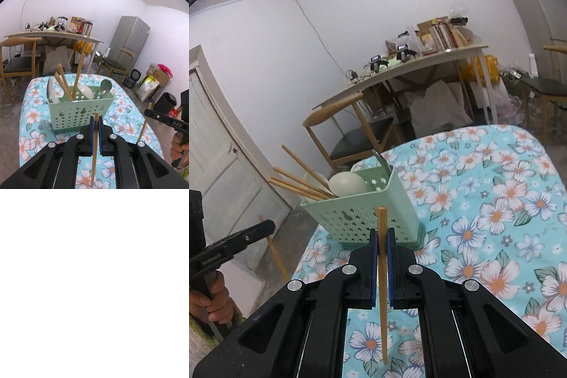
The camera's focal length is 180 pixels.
<question>Give an estimate of the distance between point (274, 77) and the pale green perforated utensil basket located at (351, 221).</question>
<answer>184.0 cm</answer>
<question>What distance is there between the white spoon located at (348, 183) and point (374, 146)?</question>
<answer>67.9 cm</answer>
<question>What is the depth value of point (374, 146)?</question>
<answer>91.1 cm</answer>
<question>Camera-to-white spoon located at (348, 183) range?</question>
<answer>26.6 cm</answer>
<question>Give the depth of the pale green perforated utensil basket located at (351, 221) relative to the camera.</question>
<answer>28.5 cm</answer>
<question>How much farther than point (342, 234) is point (293, 88) from the camera?</question>
<answer>117.5 cm</answer>
<question>What's the camera's distance to point (308, 130)?</question>
<answer>95.6 cm</answer>
<question>Please report how much more distance separates the camera from point (274, 77) than from point (502, 286).</question>
<answer>113.2 cm</answer>
